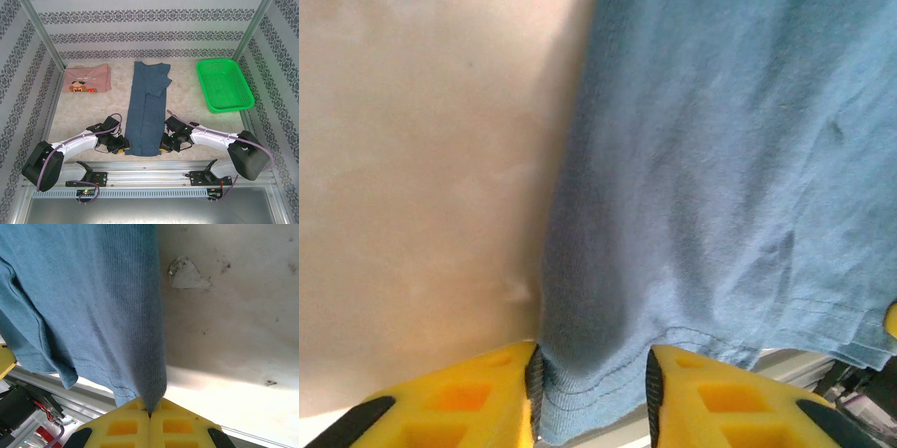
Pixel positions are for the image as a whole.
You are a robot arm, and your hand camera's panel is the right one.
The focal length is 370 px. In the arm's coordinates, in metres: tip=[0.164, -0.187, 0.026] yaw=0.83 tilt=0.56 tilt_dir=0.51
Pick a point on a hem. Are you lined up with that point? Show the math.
Hem: at (596, 393)
Where the gripper would land: (589, 353)
Error right in the image ≈ 0.002 m
Error up in the image ≈ -0.023 m
Image right, in the arm's axes = (cos(yaw), sin(yaw)) = (cos(0.83), sin(0.83)) = (0.675, 0.738)
Image up, in the arm's axes = (-sin(yaw), cos(yaw)) = (-0.738, 0.675)
Move = error right · image right + error up · image up = 0.002 · (0.675, 0.738) + (-0.023) · (-0.738, 0.675) = (0.018, -0.014) m
New position = tip + move = (0.164, -0.187) + (0.018, -0.014) = (0.182, -0.201) m
Distance to move = √(0.018² + (-0.014)²) = 0.023 m
Lined up (within 0.02 m)? 0.023 ≥ 0.02, so no
